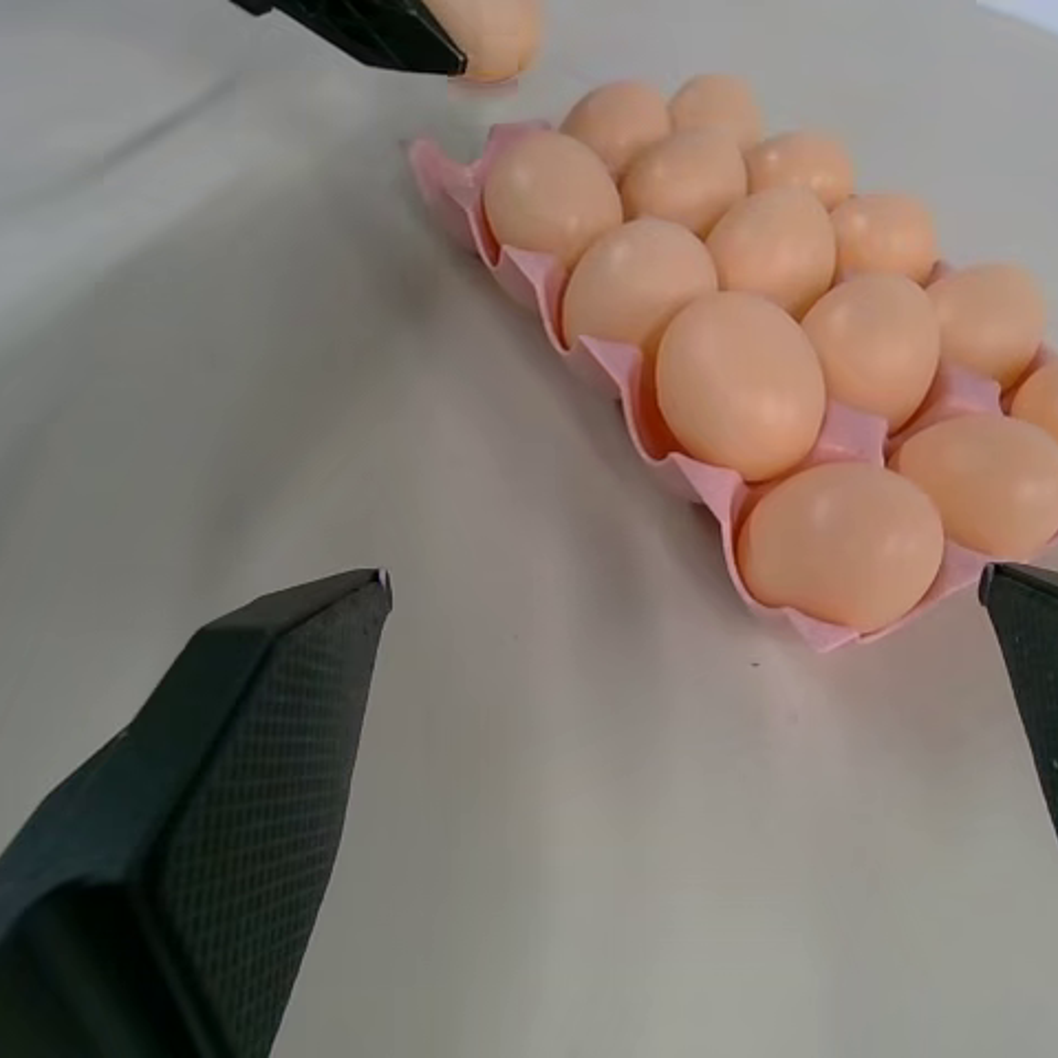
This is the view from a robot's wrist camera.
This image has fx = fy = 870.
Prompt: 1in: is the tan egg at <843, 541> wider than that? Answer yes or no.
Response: Yes

